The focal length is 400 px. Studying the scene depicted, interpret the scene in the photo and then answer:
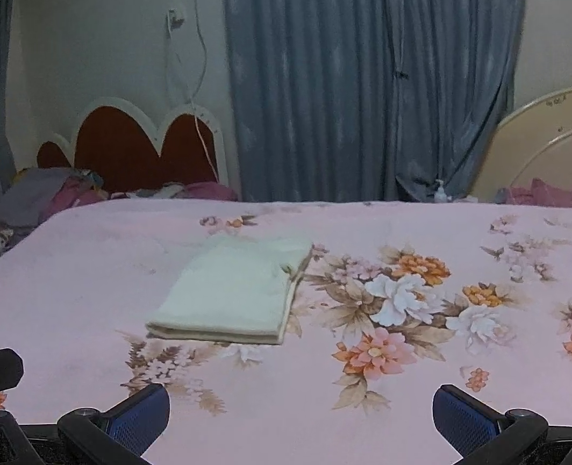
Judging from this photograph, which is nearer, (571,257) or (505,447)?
(505,447)

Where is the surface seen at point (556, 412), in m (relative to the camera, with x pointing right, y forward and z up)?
(0.272, 0.303, -0.171)

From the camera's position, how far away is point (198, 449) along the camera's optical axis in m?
0.32

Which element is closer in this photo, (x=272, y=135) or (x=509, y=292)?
(x=509, y=292)

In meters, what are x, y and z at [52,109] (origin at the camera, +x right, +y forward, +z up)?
(-1.505, 2.201, 0.847)

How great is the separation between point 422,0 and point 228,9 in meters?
0.92

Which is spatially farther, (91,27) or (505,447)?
(91,27)

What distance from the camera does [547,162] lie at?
1.65m

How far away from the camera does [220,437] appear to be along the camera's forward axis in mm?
336

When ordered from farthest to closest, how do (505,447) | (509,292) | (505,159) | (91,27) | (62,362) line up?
1. (91,27)
2. (505,159)
3. (509,292)
4. (62,362)
5. (505,447)

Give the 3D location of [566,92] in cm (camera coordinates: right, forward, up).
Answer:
(132.8, 150.3, 74.0)

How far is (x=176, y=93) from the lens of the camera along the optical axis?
2039 millimetres

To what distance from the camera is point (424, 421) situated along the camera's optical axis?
328mm

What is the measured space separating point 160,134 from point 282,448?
2.04m

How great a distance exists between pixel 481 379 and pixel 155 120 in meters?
2.12

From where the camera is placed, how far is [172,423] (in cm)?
35.4

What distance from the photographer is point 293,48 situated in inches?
69.29

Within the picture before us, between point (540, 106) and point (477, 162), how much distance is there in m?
0.45

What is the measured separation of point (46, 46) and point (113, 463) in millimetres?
2835

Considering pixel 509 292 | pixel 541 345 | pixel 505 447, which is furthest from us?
pixel 509 292

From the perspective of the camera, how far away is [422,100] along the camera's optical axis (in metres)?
1.73

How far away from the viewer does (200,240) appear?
77.3cm

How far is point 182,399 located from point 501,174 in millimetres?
1838
